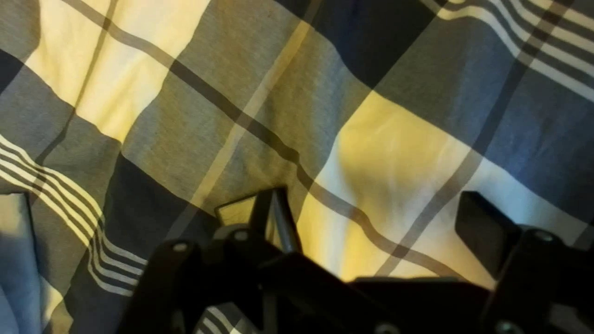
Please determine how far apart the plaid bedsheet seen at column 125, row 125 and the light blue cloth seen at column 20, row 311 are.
about 19 cm

